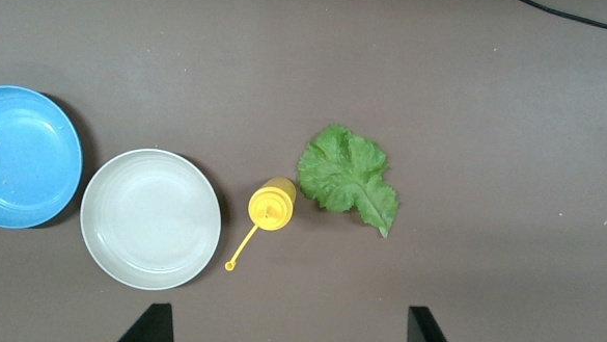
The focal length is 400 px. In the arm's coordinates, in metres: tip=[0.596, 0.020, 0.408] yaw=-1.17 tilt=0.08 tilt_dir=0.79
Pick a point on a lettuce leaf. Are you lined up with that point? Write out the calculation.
Lettuce leaf: at (341, 167)
Spot straight below the gripper: (318, 200)
Error right in the picture ≈ 0.033 m
Error up in the picture ≈ 0.045 m
Picture right, in the arm's axes = (cos(yaw), sin(yaw)) = (cos(-1.17), sin(-1.17)) = (0.390, -0.921)
Picture up, in the arm's axes = (-sin(yaw), cos(yaw)) = (0.921, 0.390)
Move = error right × picture right + error up × picture up = 0.033 × (0.390, -0.921) + 0.045 × (0.921, 0.390) = (0.054, -0.013) m
Target = tip + move = (0.596, 0.020) + (0.054, -0.013) = (0.650, 0.007) m
Distance to move = √(0.054² + (-0.013)²) = 0.056 m
Lined up (within 0.02 m)? 0.056 ≥ 0.02, so no
